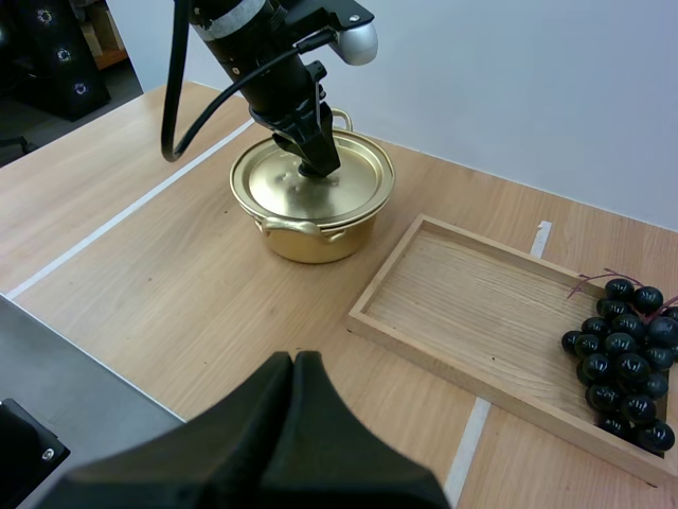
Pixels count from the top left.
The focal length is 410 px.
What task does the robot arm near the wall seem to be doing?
Handling the pot's lid

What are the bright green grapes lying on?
The grapes are dark, nearly black, not bright green, and they are lying on a wooden tray.

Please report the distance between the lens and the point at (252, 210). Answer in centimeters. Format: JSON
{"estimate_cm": 38.7}

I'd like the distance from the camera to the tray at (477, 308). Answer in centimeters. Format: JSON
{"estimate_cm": 39.2}

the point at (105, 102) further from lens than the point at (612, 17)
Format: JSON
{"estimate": true}

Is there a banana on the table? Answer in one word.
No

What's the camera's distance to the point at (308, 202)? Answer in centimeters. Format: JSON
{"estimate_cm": 39.6}

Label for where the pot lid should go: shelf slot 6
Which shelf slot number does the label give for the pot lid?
The label gives shelf slot 6 for the pot lid.

